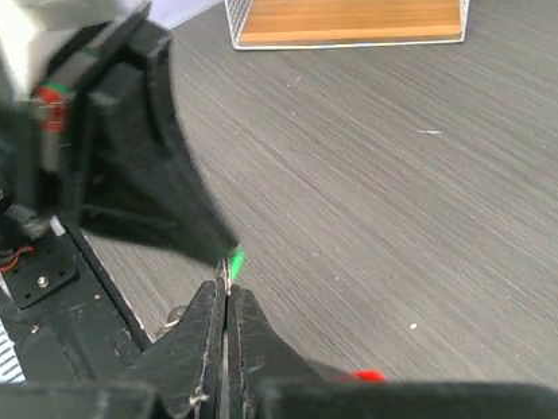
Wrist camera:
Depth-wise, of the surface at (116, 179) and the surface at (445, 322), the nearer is the surface at (116, 179).
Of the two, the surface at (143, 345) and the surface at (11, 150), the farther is the surface at (143, 345).
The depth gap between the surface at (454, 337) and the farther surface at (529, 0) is 280 mm.
